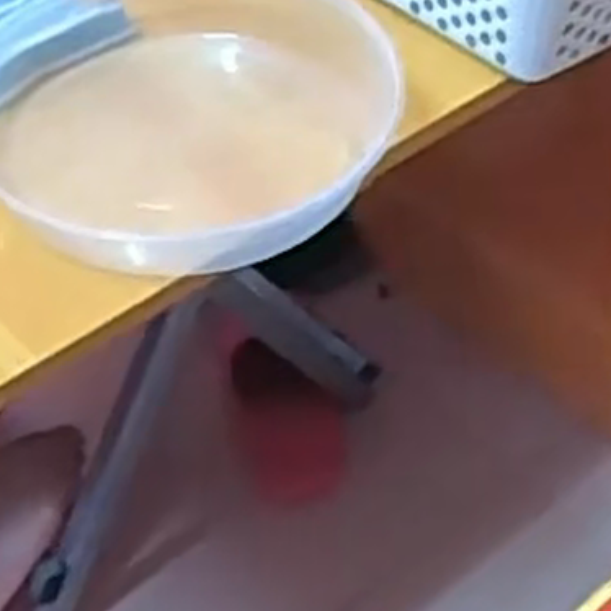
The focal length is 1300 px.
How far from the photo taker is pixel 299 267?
1406mm

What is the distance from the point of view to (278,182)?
0.727 m

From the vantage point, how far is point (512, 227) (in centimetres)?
115.5

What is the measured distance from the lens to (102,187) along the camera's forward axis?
71.2cm

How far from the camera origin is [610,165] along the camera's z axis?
1035 millimetres

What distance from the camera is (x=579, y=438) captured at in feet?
3.832

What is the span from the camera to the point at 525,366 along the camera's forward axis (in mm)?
1218

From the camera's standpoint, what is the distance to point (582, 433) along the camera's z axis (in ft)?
3.841

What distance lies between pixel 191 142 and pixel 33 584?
44.2 centimetres

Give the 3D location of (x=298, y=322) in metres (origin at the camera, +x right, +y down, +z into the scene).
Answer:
(-0.007, 0.015, 1.178)

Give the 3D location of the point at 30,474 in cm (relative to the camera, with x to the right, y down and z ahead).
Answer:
(-22.0, 13.5, 104.0)

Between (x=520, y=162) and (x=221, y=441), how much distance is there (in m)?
0.357

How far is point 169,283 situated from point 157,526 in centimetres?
55.5

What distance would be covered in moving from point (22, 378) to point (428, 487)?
2.116ft

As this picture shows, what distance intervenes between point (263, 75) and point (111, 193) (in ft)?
0.359

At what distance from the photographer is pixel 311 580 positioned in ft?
3.679

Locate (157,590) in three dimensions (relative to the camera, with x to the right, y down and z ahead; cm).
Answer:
(-12.5, 24.0, 110.9)

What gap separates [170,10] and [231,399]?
472mm
